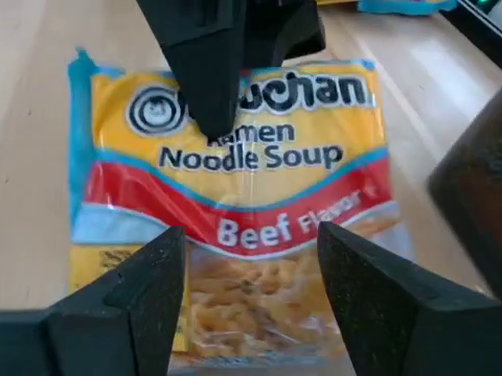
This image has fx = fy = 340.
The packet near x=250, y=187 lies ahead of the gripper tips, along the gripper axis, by 0.014 metres.
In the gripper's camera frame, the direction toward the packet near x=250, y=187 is up.
